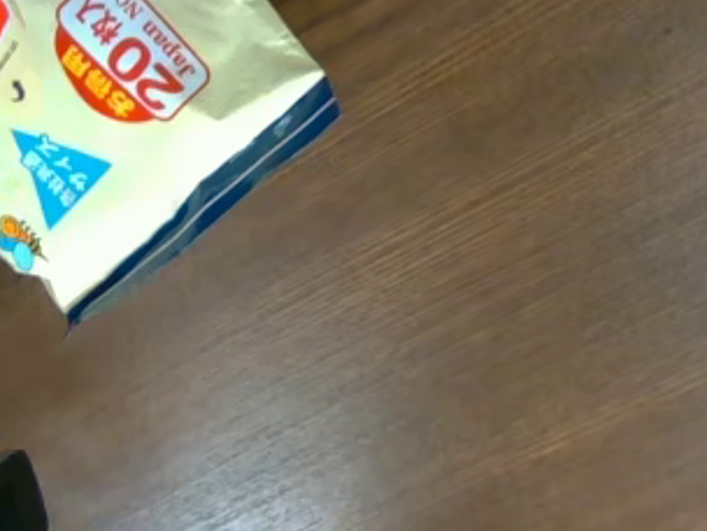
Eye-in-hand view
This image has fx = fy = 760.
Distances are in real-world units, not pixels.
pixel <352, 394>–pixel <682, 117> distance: 6.3 inches
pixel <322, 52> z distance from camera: 9.9 inches
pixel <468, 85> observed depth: 9.8 inches
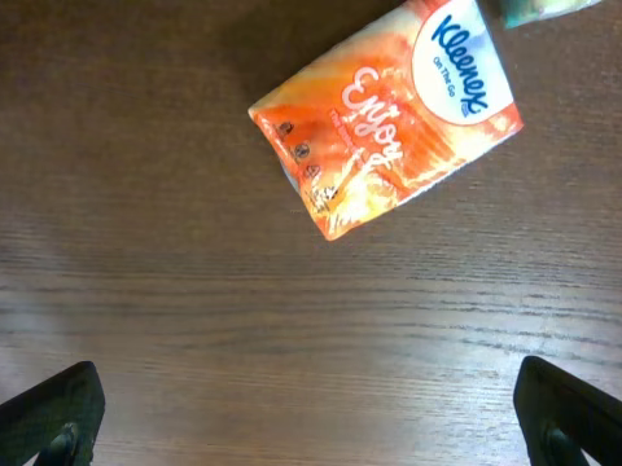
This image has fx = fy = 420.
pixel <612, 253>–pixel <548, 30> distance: 3.8 inches
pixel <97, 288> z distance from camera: 7.0 inches
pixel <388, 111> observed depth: 5.1 inches
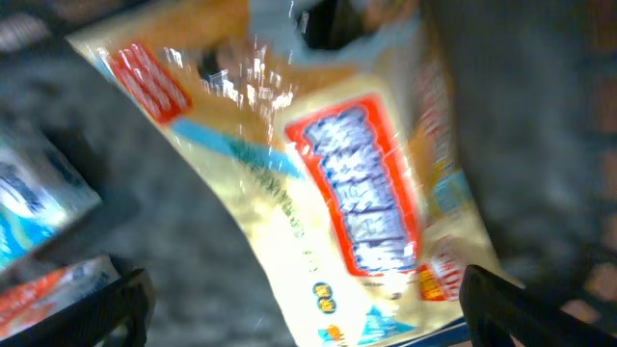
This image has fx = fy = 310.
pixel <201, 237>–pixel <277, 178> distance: 2.5 inches
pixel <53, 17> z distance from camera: 5.8 inches
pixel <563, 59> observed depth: 6.1 inches
